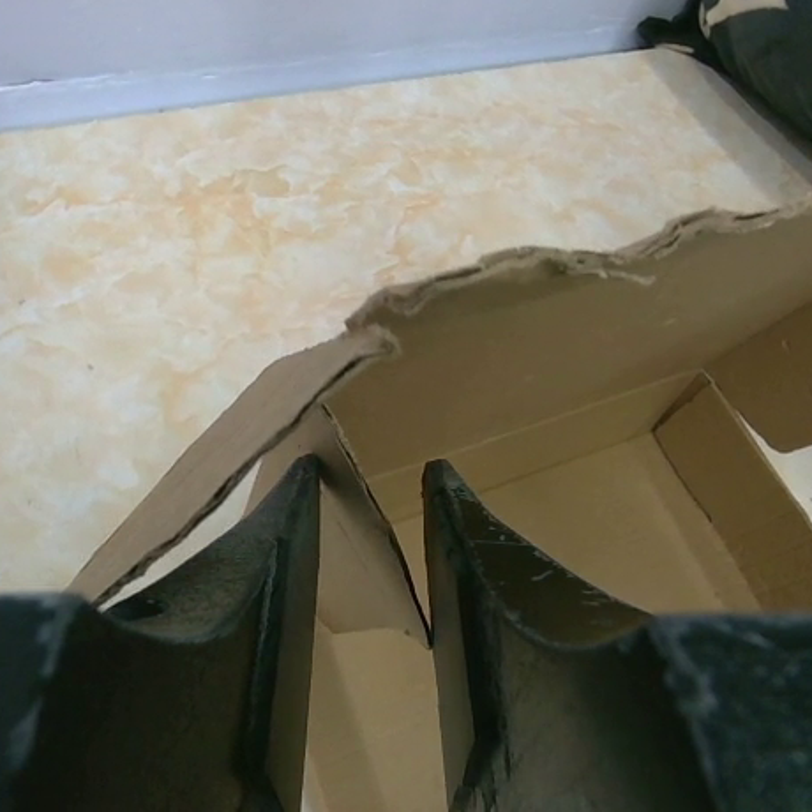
jaw tips to the box at [571, 343] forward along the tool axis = 6 cm
the box at [571, 343] lateral offset from the jaws = Right by 6 cm
